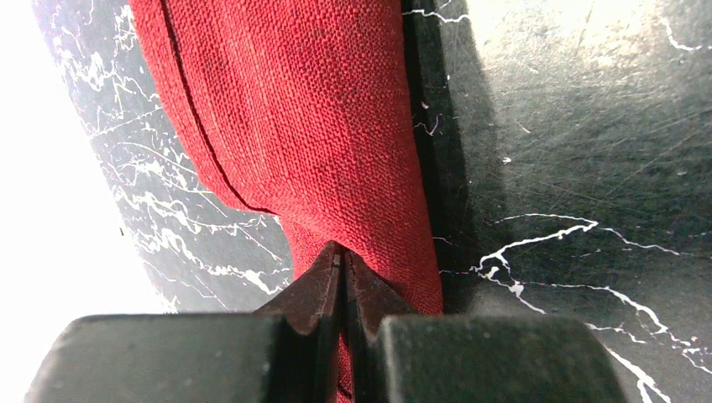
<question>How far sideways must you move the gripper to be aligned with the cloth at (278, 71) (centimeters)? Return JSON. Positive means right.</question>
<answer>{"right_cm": -1.7}</answer>
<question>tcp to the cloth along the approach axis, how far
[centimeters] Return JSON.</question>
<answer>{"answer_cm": 0.8}</answer>
